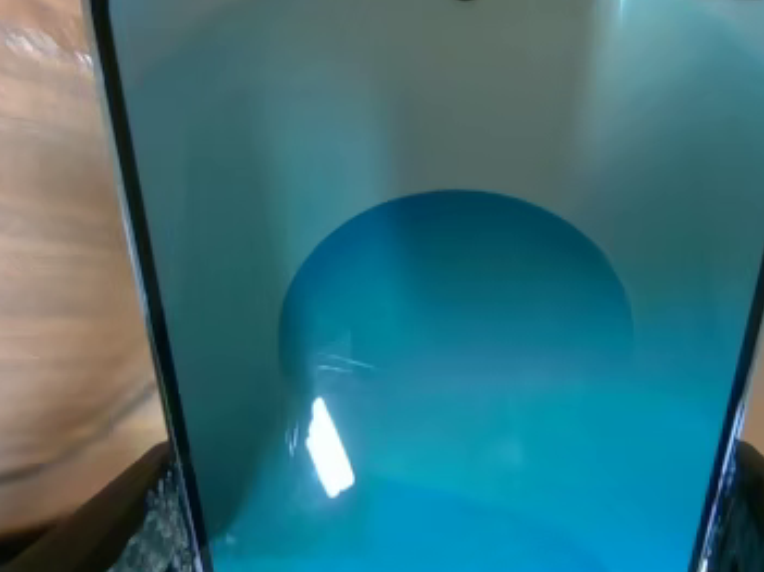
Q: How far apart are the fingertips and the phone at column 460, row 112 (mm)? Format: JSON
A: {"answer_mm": 53}
